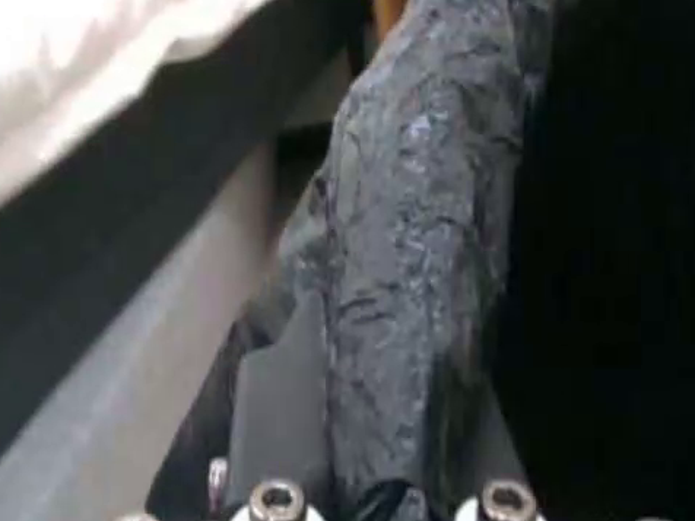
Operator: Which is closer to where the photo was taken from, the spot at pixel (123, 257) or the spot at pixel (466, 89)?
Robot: the spot at pixel (466, 89)
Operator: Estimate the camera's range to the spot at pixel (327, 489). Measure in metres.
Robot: 0.099 meters
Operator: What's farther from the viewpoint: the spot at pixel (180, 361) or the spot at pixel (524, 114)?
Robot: the spot at pixel (180, 361)
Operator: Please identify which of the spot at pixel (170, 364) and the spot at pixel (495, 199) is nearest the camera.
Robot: the spot at pixel (495, 199)
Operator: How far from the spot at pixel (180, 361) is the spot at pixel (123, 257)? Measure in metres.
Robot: 0.092 meters
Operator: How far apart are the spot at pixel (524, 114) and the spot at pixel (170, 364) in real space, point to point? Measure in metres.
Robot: 0.464 meters
